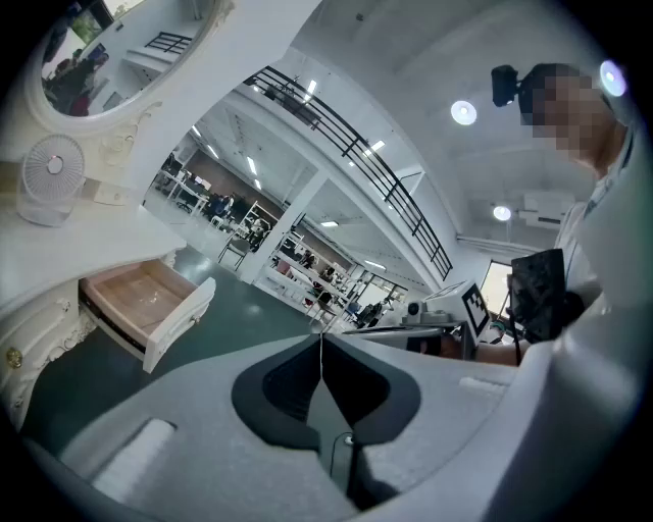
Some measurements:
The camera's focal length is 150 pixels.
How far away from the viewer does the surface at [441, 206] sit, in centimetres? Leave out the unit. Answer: 420.4
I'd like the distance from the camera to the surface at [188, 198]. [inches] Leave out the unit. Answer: 161.5
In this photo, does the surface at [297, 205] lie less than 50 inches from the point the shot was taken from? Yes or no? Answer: no
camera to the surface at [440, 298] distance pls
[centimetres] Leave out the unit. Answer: 15.4
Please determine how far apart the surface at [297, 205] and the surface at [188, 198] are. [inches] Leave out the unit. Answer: 183.0
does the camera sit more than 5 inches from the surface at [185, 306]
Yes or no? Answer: yes
